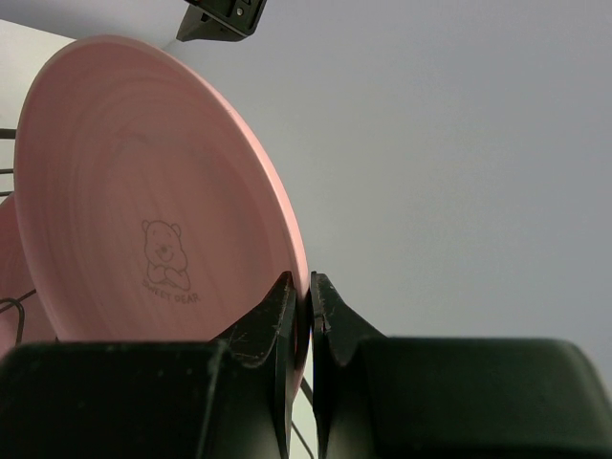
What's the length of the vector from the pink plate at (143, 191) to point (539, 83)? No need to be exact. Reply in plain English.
Estimated: 66 cm.
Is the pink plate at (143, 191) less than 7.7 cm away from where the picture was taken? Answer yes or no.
no
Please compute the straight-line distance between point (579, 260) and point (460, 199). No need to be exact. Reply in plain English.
Just about 23 cm.
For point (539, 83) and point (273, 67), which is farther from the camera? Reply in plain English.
Point (273, 67) lies farther out.
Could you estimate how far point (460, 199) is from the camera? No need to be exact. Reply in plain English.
69 cm.
